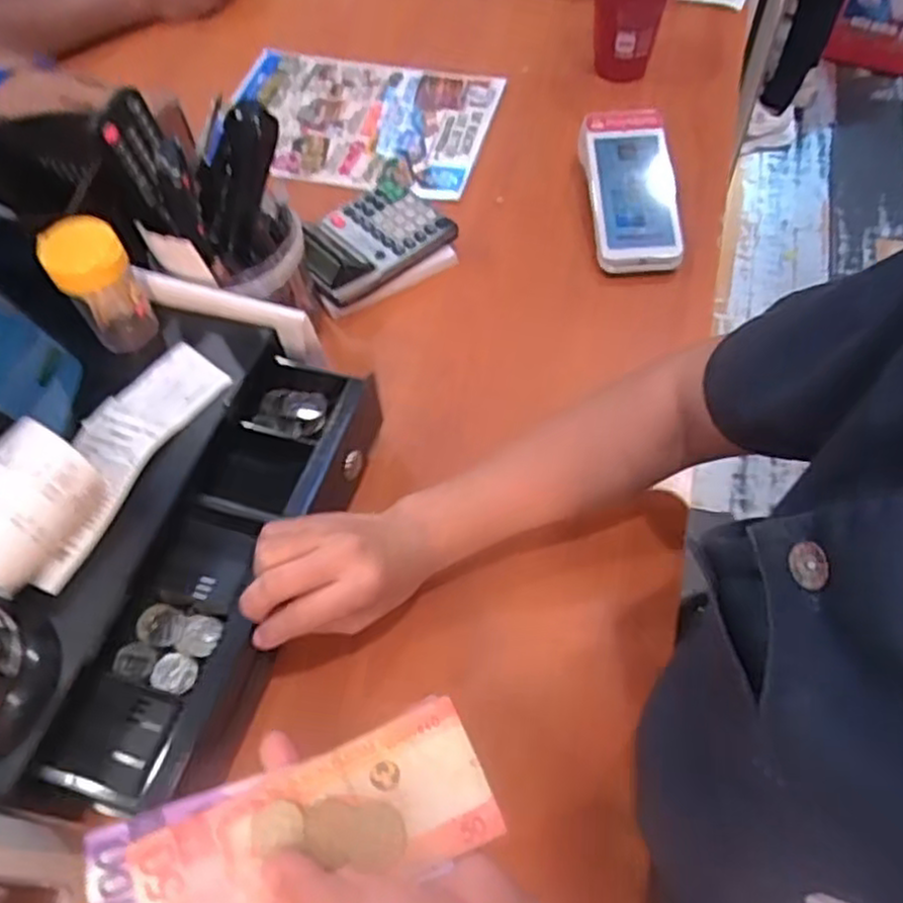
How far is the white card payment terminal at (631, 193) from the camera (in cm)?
68.4
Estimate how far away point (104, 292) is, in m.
0.471
